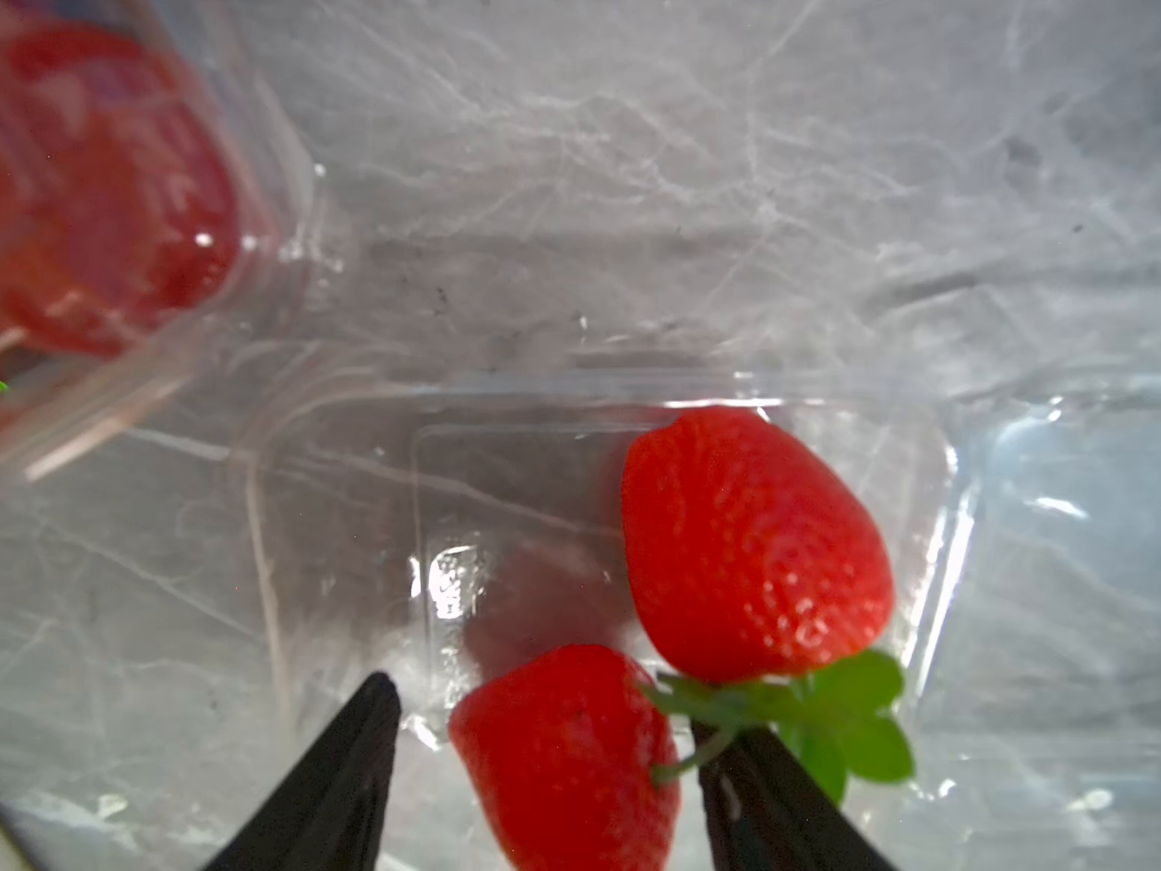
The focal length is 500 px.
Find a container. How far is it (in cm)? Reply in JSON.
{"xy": [1071, 500], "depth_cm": 10.9}
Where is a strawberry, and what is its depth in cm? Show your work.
Location: (561, 734)
Edges: (486, 814), (671, 730)
Size in pixels = sqrt((671 - 486)^2 + (814 - 730)^2) = 203 px
Physical size: about 3.8 cm
Depth = focal length * physical size / size in pixels = 500 * 3.8 / 203 = 9.4 cm
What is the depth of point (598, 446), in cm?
10.1
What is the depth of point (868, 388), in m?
0.101
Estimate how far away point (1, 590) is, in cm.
10.4
